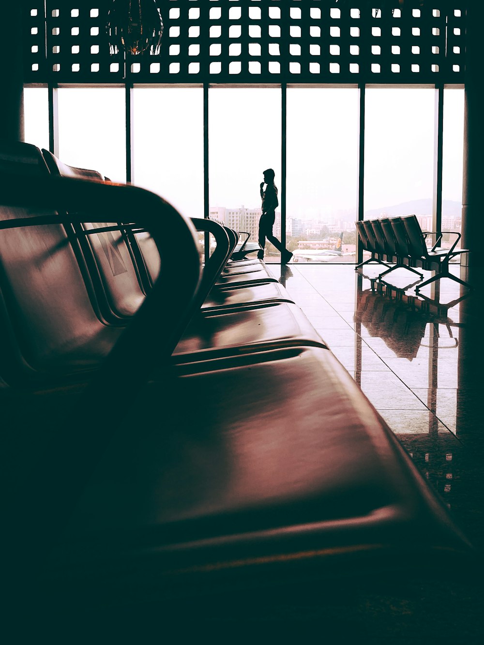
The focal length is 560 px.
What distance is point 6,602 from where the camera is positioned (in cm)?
42

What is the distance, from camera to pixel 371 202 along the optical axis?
944 cm

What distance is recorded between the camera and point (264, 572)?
41 centimetres

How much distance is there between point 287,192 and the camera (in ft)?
30.6

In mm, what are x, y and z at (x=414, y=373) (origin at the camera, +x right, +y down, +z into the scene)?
(753, 223, 2473)

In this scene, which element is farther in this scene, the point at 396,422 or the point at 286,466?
the point at 396,422

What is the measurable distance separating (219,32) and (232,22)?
0.24 metres

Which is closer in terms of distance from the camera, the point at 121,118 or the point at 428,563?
the point at 428,563

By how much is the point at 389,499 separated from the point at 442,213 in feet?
31.4

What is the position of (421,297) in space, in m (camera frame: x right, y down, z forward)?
(1.65, -0.23, 5.21)

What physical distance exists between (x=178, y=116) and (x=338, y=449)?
933 cm

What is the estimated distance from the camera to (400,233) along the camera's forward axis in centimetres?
598

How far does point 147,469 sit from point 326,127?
9394 mm

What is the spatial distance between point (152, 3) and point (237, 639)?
14.1 feet

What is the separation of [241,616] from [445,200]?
9313 millimetres

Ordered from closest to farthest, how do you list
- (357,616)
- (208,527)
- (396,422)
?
(208,527)
(357,616)
(396,422)

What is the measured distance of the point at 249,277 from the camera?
104 inches

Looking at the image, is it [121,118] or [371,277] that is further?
[121,118]

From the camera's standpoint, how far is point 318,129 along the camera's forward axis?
362 inches

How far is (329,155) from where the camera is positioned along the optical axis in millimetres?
9391

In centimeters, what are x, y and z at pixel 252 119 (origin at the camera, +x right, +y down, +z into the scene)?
(18, -330, 918)

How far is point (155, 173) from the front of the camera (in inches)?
371

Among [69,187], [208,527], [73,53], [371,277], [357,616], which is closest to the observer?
[69,187]
